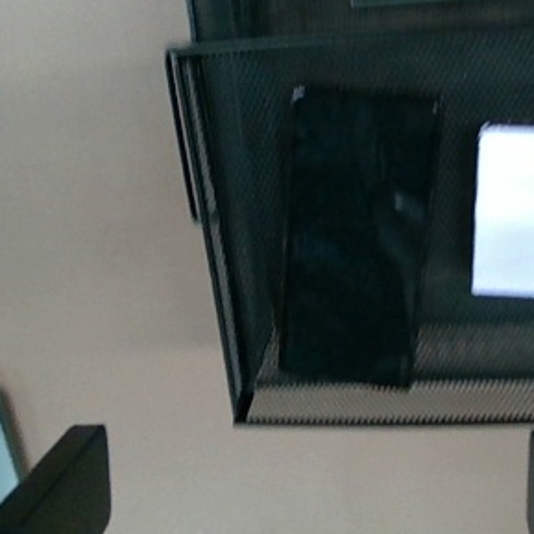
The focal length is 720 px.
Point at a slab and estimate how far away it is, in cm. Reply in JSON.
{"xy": [355, 233], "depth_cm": 35.5}
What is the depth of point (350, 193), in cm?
34.9
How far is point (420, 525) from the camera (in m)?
0.581
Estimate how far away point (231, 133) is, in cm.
36.4
